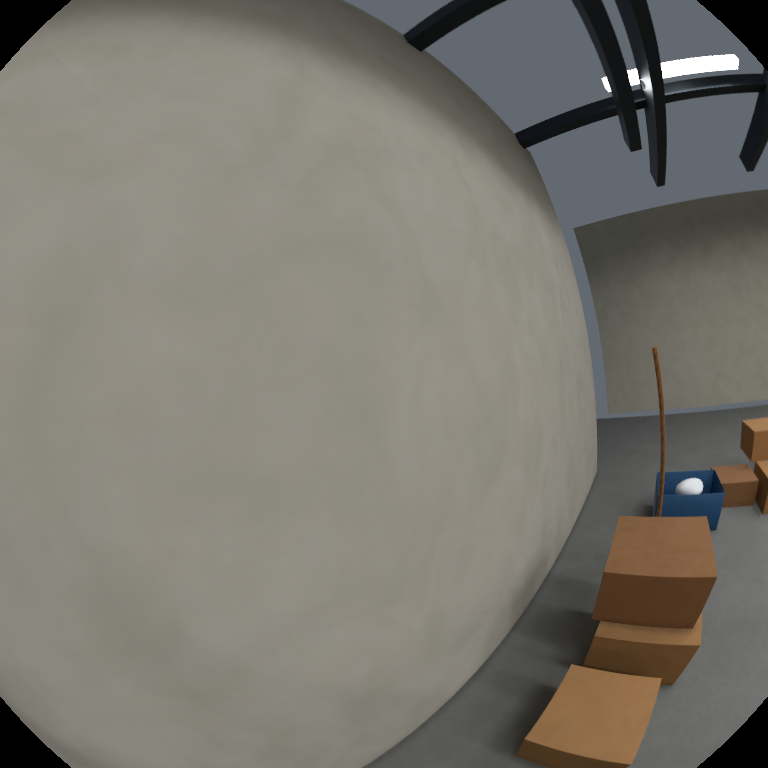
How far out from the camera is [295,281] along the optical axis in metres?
0.601

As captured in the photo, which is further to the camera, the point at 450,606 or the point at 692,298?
the point at 692,298

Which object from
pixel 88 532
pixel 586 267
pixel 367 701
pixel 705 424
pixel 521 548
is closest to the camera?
pixel 88 532

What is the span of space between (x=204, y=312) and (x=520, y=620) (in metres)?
2.154

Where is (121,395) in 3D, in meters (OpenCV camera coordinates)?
(-0.434, 0.019, 0.359)

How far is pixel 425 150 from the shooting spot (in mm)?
1024

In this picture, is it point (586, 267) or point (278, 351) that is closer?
point (278, 351)

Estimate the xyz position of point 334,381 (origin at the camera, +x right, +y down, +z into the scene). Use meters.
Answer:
(-0.109, -0.005, 0.650)

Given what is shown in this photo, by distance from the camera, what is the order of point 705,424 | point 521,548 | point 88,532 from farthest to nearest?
point 705,424 → point 521,548 → point 88,532

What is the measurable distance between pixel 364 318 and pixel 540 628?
1.948m

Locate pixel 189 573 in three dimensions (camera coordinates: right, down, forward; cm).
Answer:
(-35.8, 34.9, 38.9)

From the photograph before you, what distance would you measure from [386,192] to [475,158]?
3.602 ft

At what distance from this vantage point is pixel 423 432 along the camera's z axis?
82.9cm

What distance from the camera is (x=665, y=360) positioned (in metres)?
4.318

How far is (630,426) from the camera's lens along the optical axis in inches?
165.96

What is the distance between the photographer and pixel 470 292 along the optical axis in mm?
1081

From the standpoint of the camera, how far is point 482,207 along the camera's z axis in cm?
130.1

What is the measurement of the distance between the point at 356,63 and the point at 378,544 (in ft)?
6.246

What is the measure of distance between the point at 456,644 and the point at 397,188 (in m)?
1.778

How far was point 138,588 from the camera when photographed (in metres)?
0.313

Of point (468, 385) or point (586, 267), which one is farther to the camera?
point (586, 267)

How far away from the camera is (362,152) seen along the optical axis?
769mm

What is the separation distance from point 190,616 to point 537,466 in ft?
5.297
